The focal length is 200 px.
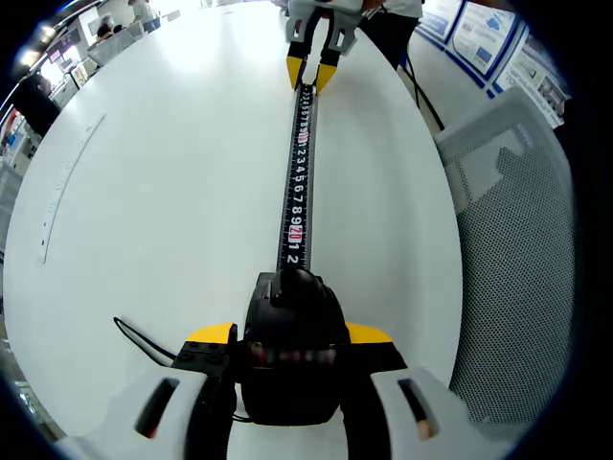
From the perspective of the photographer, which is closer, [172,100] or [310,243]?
[310,243]

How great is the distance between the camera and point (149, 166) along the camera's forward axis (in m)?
0.169

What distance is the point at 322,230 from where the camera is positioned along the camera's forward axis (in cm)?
16.5

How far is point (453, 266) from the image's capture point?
168 millimetres

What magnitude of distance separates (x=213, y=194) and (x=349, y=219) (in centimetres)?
12.2

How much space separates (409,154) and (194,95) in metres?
0.301

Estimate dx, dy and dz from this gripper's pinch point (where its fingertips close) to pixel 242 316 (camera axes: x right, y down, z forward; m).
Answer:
(-0.046, 0.003, 0.023)

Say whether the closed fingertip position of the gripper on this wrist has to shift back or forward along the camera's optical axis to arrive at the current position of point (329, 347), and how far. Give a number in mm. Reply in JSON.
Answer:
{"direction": "back", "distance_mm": 48}

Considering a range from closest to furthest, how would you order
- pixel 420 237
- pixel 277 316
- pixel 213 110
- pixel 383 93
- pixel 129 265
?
1. pixel 277 316
2. pixel 129 265
3. pixel 420 237
4. pixel 213 110
5. pixel 383 93

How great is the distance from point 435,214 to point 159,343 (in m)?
0.296

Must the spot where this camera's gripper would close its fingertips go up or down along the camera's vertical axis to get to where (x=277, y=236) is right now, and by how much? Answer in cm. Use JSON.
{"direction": "up", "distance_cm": 5.7}

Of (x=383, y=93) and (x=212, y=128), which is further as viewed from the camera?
(x=383, y=93)

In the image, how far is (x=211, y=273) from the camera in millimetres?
145

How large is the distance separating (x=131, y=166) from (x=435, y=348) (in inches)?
15.10

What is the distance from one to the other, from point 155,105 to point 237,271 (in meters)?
0.287

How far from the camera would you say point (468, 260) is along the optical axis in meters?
0.186

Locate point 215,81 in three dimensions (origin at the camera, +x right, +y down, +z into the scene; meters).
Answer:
(-0.127, -0.231, 0.222)

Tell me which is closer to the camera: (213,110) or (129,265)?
(129,265)

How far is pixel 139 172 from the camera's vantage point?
0.544 ft

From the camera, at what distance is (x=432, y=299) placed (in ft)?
0.512

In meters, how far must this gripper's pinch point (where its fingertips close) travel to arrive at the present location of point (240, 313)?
0.053

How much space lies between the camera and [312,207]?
0.544ft

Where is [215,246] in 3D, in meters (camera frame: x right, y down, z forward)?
(-0.066, 0.010, 0.152)

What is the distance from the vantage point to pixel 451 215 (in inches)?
7.39

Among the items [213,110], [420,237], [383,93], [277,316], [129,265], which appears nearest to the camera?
[277,316]

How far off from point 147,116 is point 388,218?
0.345 metres

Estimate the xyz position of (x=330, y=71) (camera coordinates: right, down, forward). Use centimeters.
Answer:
(3.9, -19.9, 18.6)
